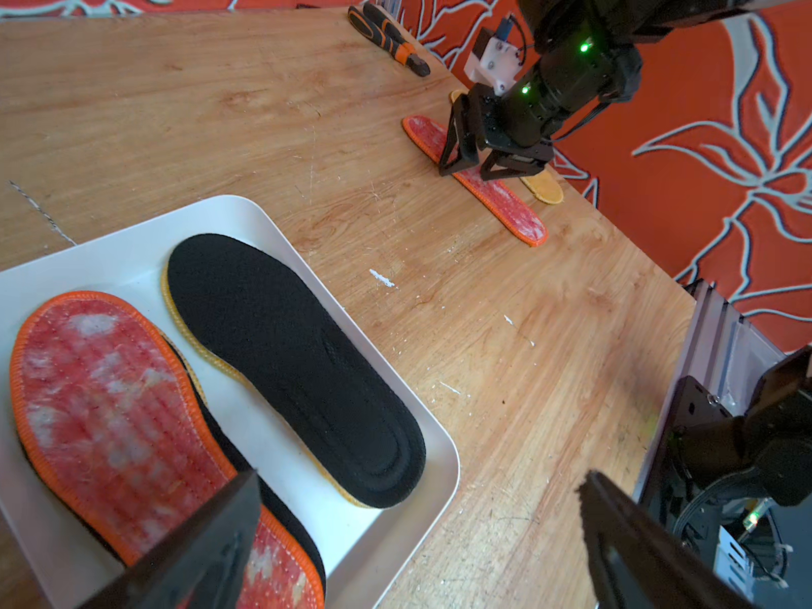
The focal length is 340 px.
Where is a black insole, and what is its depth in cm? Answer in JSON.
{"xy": [292, 363], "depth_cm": 24.0}
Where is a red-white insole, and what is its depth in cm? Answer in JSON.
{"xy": [117, 411], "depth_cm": 18.9}
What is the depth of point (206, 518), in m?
0.074
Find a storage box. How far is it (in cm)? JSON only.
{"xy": [107, 247], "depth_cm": 22.3}
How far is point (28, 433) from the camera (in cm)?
17.3
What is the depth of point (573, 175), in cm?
58.7
